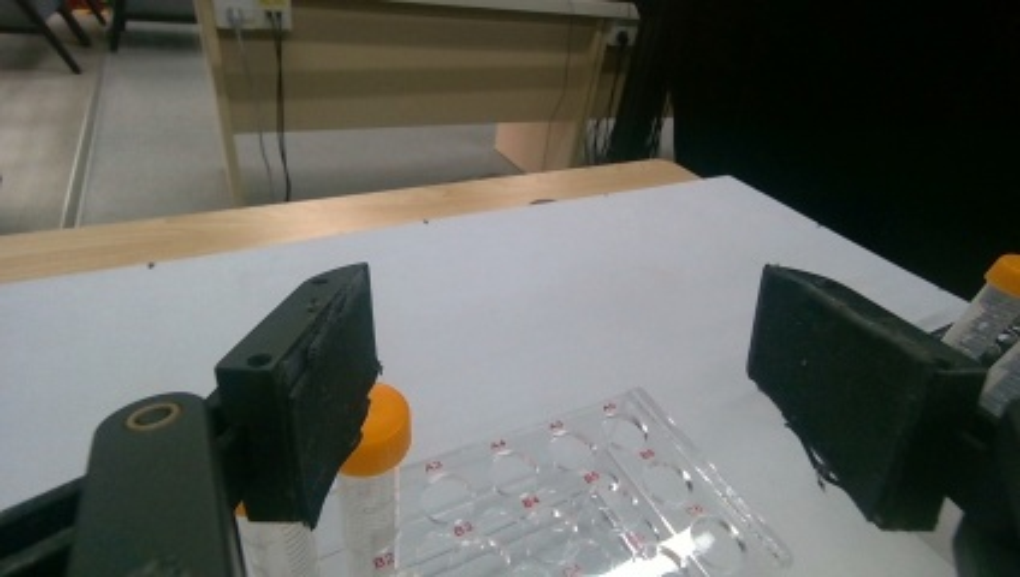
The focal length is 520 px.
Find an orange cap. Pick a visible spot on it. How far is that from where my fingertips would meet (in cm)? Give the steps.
Where the fingertips would meet: at (556, 297), depth ≈ 11.2 cm
Orange cap: at (383, 445), depth ≈ 10.4 cm
Ahead = object depth - fingertip depth = 10.4 - 11.2 = -0.8 cm
Right of the fingertips ≈ -3.5 cm
Down from the fingertips ≈ 2.9 cm
Distance = √(ahead² + right² + down²) = √((-0.8)² + (-3.5)² + 2.9²) = 4.6 cm
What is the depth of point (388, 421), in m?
0.10
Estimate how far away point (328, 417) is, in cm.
7.7
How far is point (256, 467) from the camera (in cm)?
6.8
